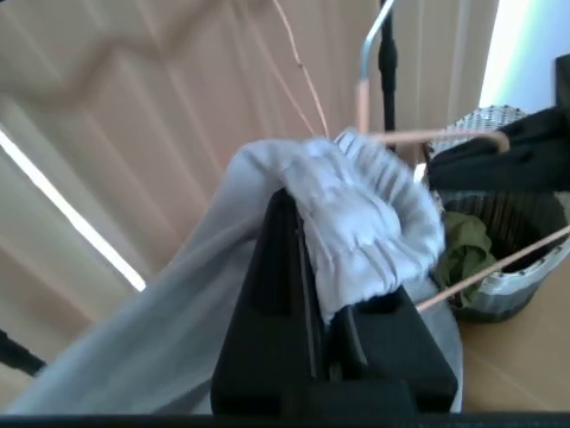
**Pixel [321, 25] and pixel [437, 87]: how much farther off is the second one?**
Around 17.8 in, I think.

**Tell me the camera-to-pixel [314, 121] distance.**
Approximately 37.4 in.

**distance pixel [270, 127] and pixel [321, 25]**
Close to 9.4 in.

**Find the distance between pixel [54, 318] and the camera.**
The camera is 29.4 in from pixel [54, 318].

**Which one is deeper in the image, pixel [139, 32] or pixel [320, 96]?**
I think pixel [320, 96].

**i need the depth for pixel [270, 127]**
About 33.7 in.

